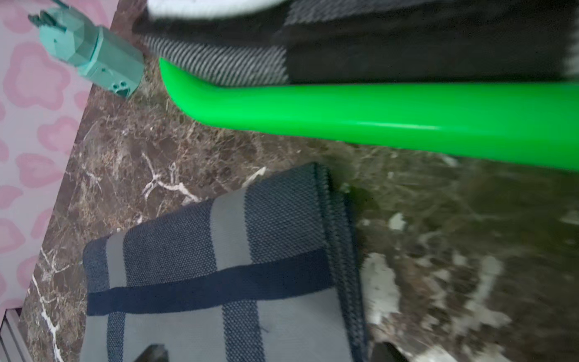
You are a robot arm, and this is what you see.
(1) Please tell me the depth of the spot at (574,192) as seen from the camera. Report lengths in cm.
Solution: 13.7 cm
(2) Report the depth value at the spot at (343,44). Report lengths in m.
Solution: 0.096 m
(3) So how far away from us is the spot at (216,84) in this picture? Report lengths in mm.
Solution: 125 mm
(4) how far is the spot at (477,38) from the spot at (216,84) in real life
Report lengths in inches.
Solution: 3.6 in
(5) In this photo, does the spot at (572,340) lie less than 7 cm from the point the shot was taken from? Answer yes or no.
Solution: No
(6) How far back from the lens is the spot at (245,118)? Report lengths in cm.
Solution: 11.1 cm
